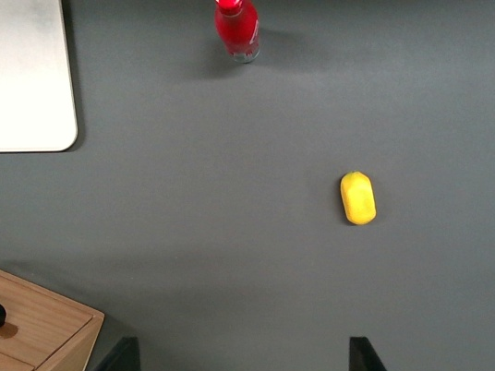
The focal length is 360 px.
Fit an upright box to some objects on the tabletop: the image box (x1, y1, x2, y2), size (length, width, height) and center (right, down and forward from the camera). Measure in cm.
yellow oblong object: [341, 172, 377, 225], [8.0, 4.5, 3.6], [16.8, 1.8, 54.4] cm

